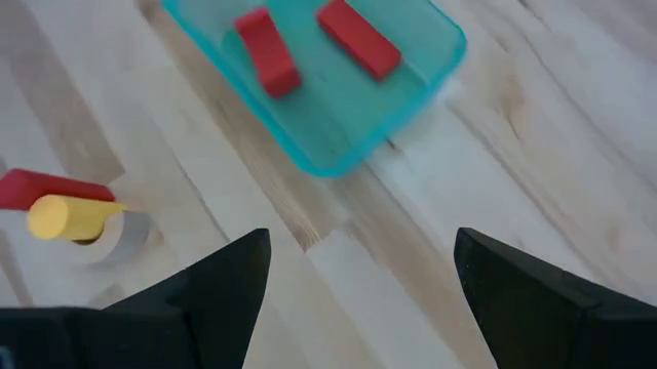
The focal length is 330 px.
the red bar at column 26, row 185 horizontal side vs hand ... Left
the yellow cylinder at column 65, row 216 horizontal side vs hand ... Left
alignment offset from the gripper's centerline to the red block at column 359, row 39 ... Right by 0.9 cm; up by 7.2 cm
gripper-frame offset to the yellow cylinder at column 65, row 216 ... Left by 18.7 cm; down by 3.8 cm; forward by 9.7 cm
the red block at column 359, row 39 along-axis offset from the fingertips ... 18.3 cm
